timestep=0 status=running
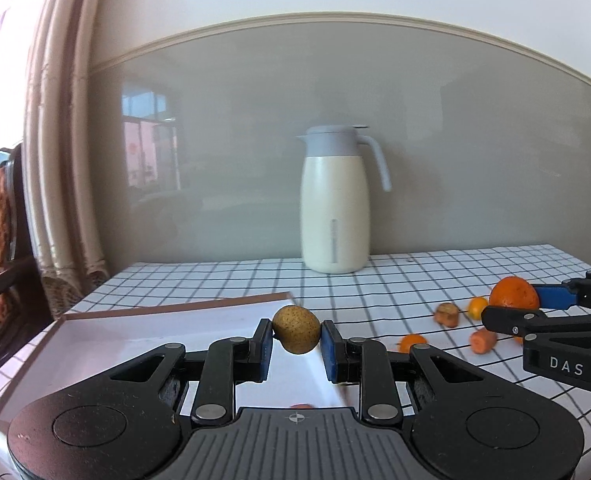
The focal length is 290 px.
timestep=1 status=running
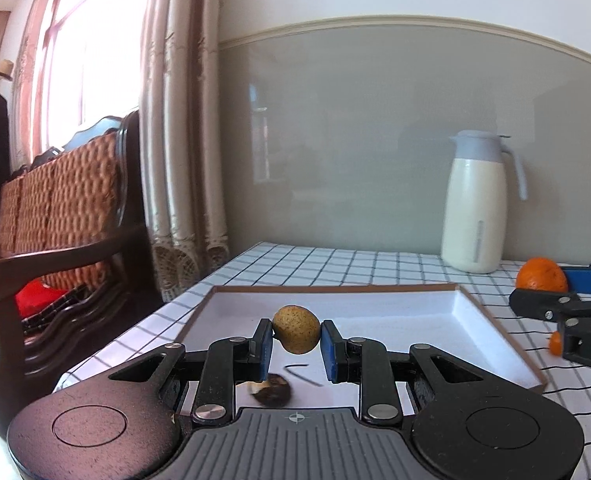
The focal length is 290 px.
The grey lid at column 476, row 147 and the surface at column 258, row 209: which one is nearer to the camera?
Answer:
The grey lid at column 476, row 147, it seems.
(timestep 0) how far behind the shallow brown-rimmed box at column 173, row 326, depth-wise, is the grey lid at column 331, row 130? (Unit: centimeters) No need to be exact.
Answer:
My estimate is 15 centimetres.
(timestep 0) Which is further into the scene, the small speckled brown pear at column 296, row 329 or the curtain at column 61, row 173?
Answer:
The curtain sits farther back.
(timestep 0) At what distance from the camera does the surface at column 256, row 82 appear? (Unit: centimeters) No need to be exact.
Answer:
Approximately 58 centimetres.
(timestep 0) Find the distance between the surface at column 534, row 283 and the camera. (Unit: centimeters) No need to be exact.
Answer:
About 43 centimetres.
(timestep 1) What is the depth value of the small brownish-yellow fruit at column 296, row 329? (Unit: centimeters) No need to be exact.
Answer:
It's 14 centimetres away.
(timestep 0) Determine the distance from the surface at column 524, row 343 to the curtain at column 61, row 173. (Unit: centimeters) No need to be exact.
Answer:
84 centimetres
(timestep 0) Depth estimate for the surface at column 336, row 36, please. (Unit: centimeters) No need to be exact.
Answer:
The surface at column 336, row 36 sits about 55 centimetres away.
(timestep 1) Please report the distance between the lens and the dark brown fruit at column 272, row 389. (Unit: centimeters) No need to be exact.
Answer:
I'd say 22 centimetres.
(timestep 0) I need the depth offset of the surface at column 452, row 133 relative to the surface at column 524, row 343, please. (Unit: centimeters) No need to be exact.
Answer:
Just about 47 centimetres.
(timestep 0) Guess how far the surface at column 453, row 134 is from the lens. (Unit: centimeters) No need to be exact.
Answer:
Roughly 59 centimetres.
